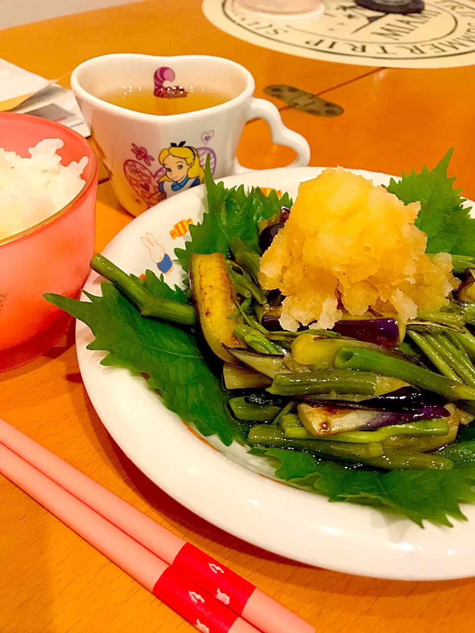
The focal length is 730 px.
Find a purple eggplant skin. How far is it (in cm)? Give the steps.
Pixel: (397, 415)
Edges: (307, 404), (449, 415)
Apparent size = √((449 − 307)² + (415 − 404)²) = 142 px
Actual size ≈ 5.1 cm
Depth = focal length × actual size / apparent size = 730 × 5.1 / 142 = 26.2 cm
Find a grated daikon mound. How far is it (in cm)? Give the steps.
Pixel: (353, 254)
Edges: (273, 243), (450, 269)
Apparent size = √((450 − 273)² + (269 − 243)²) = 179 px
Actual size ≈ 6.8 cm
Depth = focal length × actual size / apparent size = 730 × 6.8 / 179 = 27.7 cm
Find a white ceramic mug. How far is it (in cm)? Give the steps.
Pixel: (171, 133)
Edges: (86, 119), (303, 137)
Apparent size = √((303 − 86)² + (137 − 119)²) = 218 px
Actual size ≈ 10.7 cm
Depth = focal length × actual size / apparent size = 730 × 10.7 / 218 = 35.8 cm
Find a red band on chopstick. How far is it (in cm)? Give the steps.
Pixel: (214, 577)
Edges: (179, 551), (247, 601)
Apparent size = √((247 − 179)² + (601 − 551)²) = 84 px
Actual size ≈ 2.7 cm
Depth = focal length × actual size / apparent size = 730 × 2.7 / 84 = 23.5 cm
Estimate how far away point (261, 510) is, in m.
0.228
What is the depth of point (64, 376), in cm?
30.4
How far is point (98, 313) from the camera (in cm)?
27.6
